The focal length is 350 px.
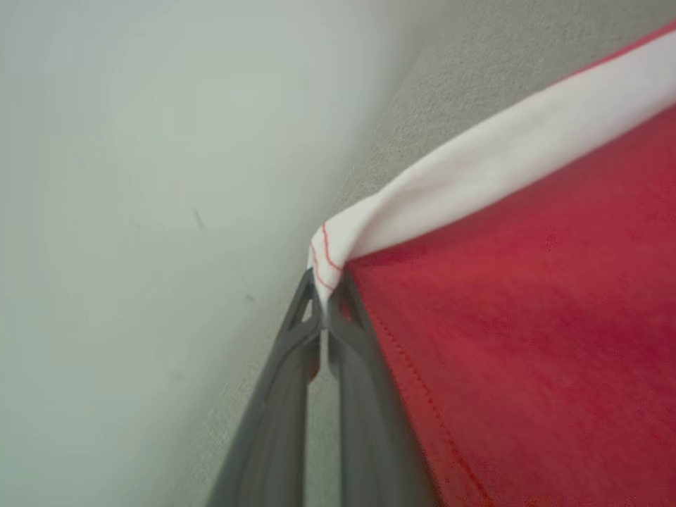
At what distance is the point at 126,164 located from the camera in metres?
0.246

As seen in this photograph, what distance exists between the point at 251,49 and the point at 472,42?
0.614 feet

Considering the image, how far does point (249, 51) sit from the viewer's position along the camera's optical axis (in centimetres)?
30.8

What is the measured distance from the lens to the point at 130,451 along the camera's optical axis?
0.898ft

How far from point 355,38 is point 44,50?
31.5cm

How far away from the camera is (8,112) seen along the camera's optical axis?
0.628 ft

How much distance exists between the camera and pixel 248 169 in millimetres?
326

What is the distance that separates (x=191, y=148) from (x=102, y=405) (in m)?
0.219

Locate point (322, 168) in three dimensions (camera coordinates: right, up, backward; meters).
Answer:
(-0.018, 0.097, -0.400)

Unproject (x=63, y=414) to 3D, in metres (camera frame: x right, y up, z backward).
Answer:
(-0.204, -0.120, -0.233)

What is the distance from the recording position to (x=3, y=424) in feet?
0.676

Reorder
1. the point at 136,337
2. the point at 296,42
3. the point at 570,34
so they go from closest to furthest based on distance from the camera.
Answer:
the point at 570,34 → the point at 136,337 → the point at 296,42

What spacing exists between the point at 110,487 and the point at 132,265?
0.629ft

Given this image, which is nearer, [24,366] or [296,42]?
[24,366]

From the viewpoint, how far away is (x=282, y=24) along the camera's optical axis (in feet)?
1.083

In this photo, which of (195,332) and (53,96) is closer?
(53,96)

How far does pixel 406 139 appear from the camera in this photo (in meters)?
0.244

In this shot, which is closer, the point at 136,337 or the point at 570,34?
the point at 570,34

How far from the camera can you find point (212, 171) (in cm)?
29.8

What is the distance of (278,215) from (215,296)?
0.106m

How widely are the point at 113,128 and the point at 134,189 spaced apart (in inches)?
1.74

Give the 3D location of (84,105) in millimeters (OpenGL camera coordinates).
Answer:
(-170, 100, -221)

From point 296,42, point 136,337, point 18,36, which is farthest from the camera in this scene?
point 296,42
